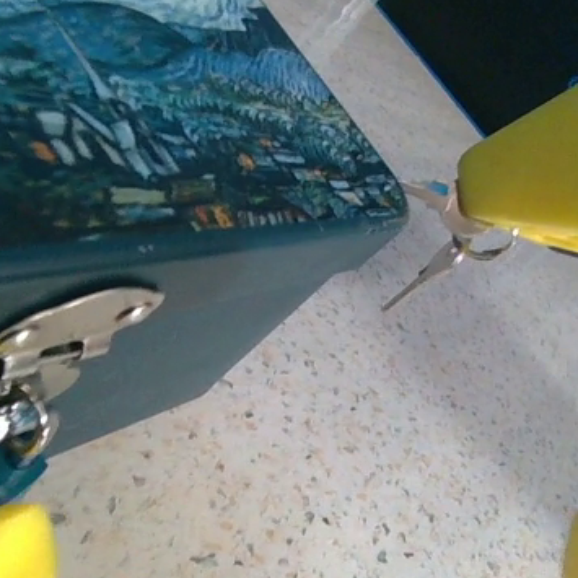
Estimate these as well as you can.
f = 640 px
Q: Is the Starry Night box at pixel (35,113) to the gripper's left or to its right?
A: Left.
